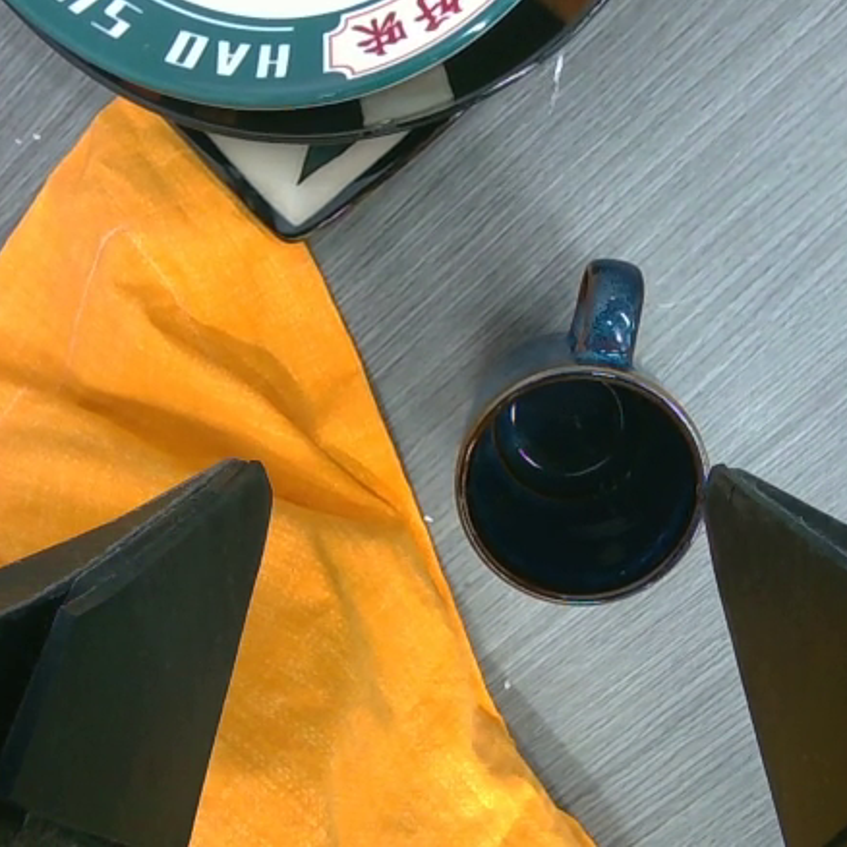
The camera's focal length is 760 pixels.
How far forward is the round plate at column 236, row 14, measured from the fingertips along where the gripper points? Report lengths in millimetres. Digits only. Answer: 138
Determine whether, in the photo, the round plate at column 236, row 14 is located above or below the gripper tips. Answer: Above
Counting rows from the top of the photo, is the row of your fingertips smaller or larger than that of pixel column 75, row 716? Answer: Smaller
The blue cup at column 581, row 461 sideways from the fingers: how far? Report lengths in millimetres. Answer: right: 30
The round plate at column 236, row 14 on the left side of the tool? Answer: Yes
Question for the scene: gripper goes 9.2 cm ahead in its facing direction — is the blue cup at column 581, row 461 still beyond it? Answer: No
